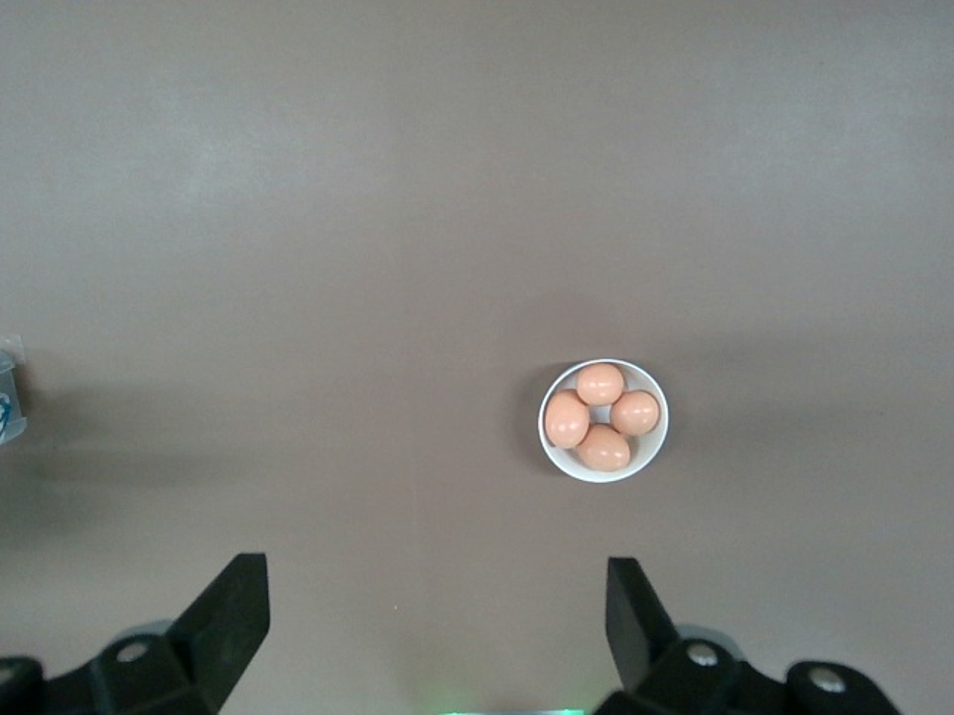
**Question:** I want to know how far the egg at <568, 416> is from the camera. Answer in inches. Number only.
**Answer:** 20.6

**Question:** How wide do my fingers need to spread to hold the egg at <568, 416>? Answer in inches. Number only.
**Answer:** 1.6

